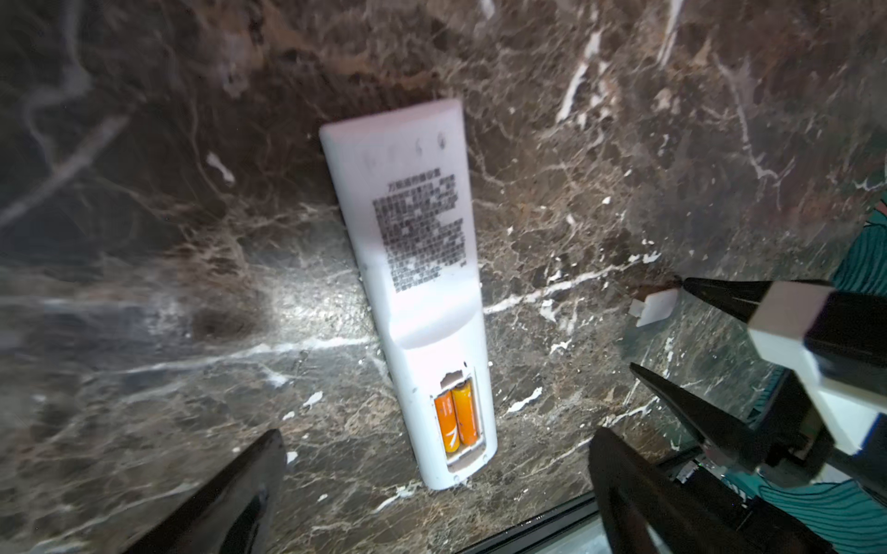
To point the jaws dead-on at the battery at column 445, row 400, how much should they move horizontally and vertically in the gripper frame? 7 mm right / 35 mm down
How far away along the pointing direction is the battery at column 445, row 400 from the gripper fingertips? 47 mm
